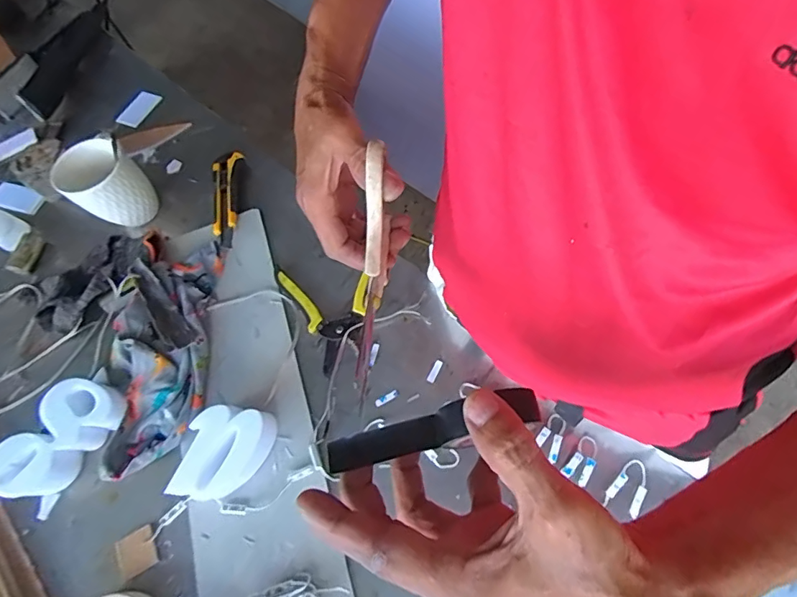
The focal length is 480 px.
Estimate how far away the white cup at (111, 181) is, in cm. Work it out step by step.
Edges: (68, 147), (145, 225)
Actual size across the view ~ 14.1 cm
Apparent size = sqrt((145 - 68)**2 + (225 - 147)**2) = 110 px
Distance from the camera = focal length * actual size / apparent size = 480 * 14.1 / 110 = 61.5 cm
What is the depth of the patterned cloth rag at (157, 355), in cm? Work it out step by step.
Edges: (230, 231), (101, 477)
Actual size across the view ~ 31.7 cm
Apparent size = sqrt((230 - 101)**2 + (477 - 231)**2) = 278 px
Distance from the camera = focal length * actual size / apparent size = 480 * 31.7 / 278 = 54.7 cm
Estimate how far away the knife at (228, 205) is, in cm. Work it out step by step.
Edges: (234, 151), (222, 248)
Actual size across the view ~ 13.3 cm
Apparent size = sqrt((234 - 222)**2 + (248 - 151)**2) = 98 px
Distance from the camera = focal length * actual size / apparent size = 480 * 13.3 / 98 = 65.1 cm
